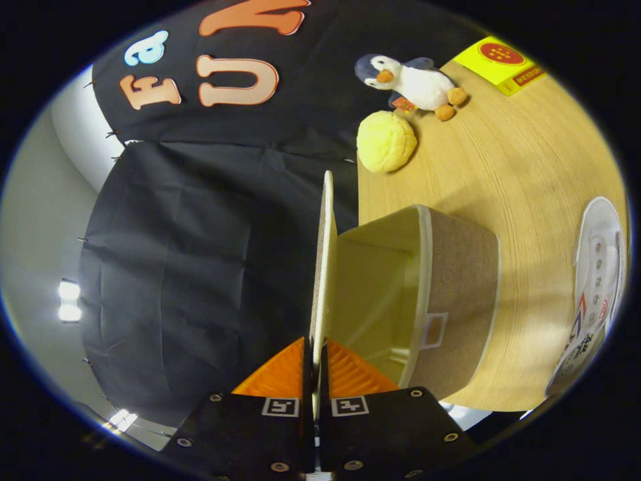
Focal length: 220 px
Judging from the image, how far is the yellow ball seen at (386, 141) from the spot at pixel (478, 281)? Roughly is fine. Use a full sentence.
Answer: A string stretched from the yellow ball seen at (386, 141) to the spot at pixel (478, 281) would measure 15 inches.
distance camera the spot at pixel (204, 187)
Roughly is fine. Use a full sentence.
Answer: From the lens, the spot at pixel (204, 187) is about 36 inches away.
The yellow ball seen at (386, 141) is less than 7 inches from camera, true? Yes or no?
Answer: No
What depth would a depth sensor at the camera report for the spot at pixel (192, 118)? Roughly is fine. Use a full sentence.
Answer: The distance from the camera to the spot at pixel (192, 118) comes out to 30 inches.
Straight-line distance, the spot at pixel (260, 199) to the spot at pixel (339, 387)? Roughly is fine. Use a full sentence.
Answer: Measured in 3D, the distance from the spot at pixel (260, 199) to the spot at pixel (339, 387) is 39 inches.
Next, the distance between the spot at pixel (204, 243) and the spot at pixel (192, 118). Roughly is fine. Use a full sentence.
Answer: The distance separating the spot at pixel (204, 243) and the spot at pixel (192, 118) is roughly 27 inches.
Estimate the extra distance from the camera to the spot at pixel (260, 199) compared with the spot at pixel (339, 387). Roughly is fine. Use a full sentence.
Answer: Relative to the spot at pixel (339, 387), the spot at pixel (260, 199) is further back by 36 inches.
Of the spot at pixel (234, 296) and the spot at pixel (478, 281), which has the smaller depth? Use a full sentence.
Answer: Between the spot at pixel (478, 281) and the spot at pixel (234, 296), the nearer to the camera turns out to be the spot at pixel (478, 281).
